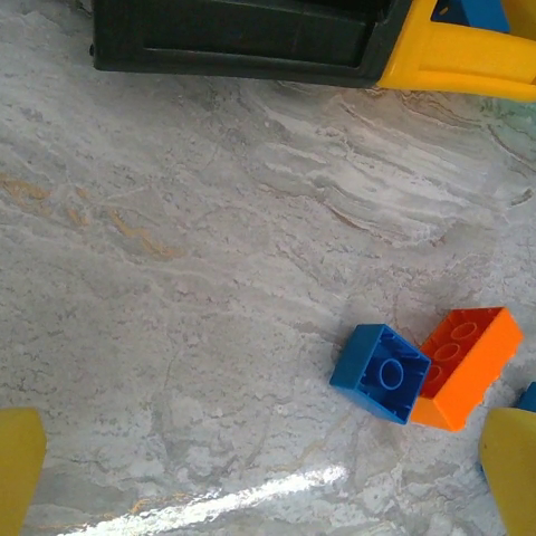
Which half, top or bottom, does the orange brick at (471,345) occupy after the frame is given a three-quarter turn clockwise?
Answer: top
For someone behind the camera facing the same way, is the blue brick at (380,371) on their right-hand side?
Answer: yes
